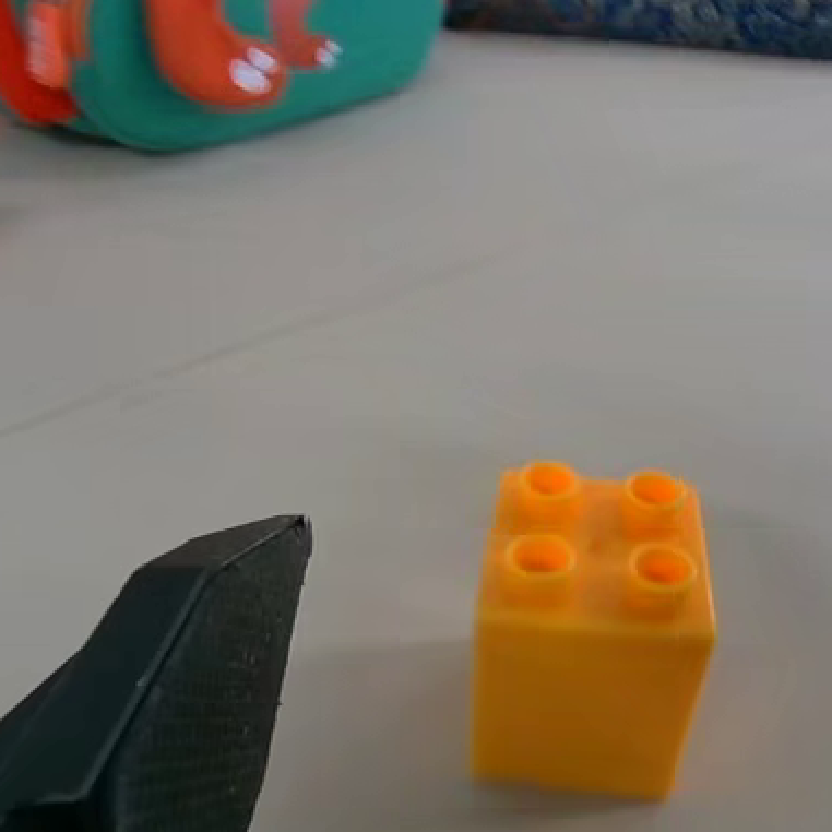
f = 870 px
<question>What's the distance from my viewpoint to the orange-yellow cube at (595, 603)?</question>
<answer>around 11.4 cm</answer>
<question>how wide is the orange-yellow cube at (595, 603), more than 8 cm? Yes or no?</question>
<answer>no</answer>
